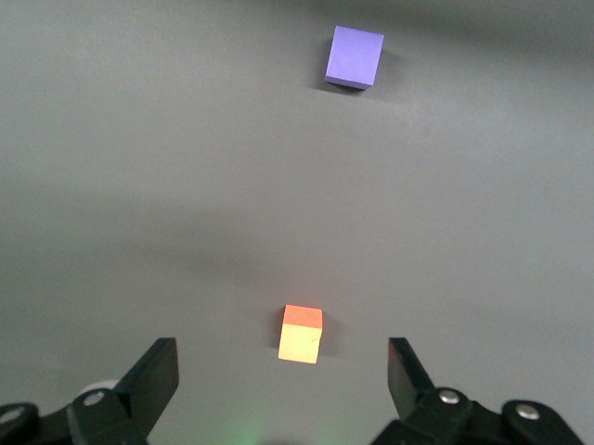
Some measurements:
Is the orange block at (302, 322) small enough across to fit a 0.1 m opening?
yes

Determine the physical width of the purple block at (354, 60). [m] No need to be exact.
0.06 m

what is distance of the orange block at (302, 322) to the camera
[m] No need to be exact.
0.55 m

